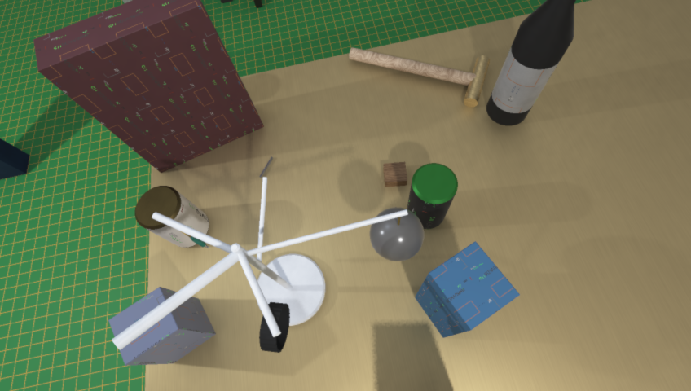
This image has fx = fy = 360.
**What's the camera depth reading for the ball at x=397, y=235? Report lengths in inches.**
~16.4 inches

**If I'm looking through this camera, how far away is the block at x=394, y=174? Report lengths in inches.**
~25.7 inches

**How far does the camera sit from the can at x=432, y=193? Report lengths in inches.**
~20.5 inches

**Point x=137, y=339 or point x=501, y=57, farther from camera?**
point x=501, y=57

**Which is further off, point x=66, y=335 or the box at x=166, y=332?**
point x=66, y=335

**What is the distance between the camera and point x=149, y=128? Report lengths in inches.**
~24.2 inches

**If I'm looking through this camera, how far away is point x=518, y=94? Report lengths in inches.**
~24.1 inches

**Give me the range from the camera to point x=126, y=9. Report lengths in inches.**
~19.4 inches

